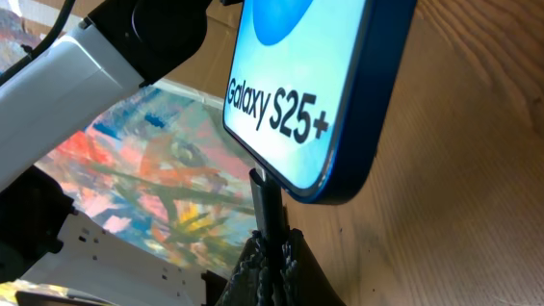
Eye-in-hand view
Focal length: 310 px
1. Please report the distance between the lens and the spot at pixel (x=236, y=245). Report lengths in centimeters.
148.6 centimeters
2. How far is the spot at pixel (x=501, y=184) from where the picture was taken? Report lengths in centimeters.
26.9 centimeters
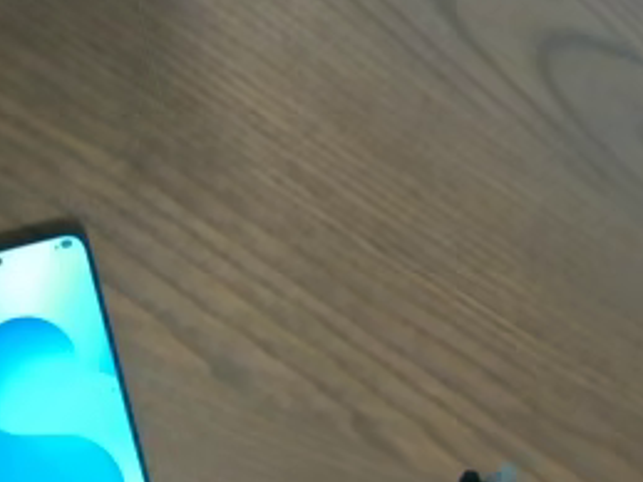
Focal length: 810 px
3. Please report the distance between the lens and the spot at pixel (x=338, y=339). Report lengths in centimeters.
38.9 centimeters
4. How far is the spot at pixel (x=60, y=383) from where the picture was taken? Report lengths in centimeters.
29.6 centimeters
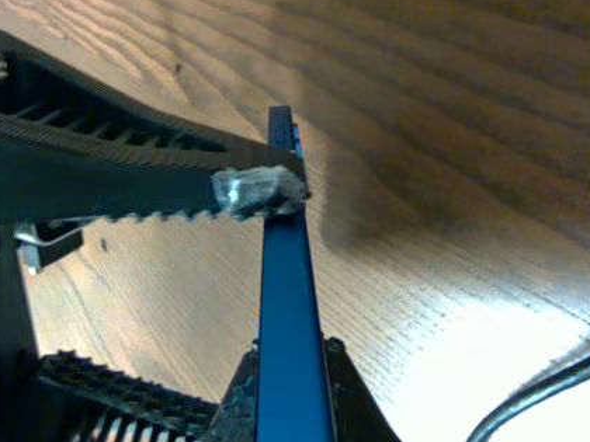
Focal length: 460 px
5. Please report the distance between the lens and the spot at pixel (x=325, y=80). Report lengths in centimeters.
18.5 centimeters
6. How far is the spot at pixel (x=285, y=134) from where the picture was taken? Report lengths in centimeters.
14.7 centimeters
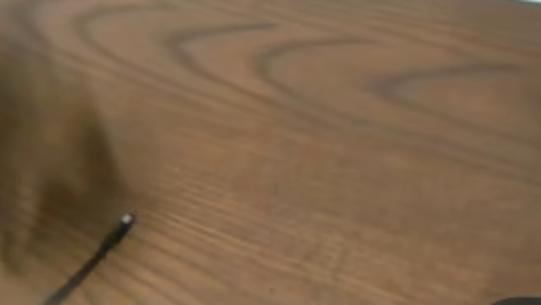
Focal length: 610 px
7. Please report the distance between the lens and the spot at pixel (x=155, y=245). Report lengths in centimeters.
48.0 centimeters
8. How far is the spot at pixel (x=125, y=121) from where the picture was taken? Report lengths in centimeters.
54.3 centimeters
